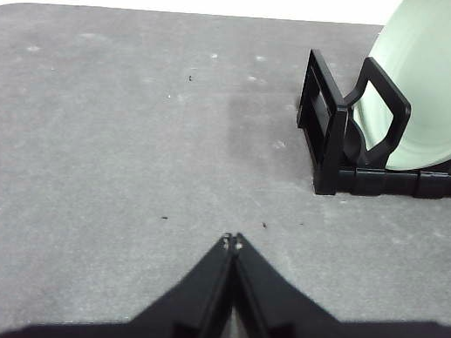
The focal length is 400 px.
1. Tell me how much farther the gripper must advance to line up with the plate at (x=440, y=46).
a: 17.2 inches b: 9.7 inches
b
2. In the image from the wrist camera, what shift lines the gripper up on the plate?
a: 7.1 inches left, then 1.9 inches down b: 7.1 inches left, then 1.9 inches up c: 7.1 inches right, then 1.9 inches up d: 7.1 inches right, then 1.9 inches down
c
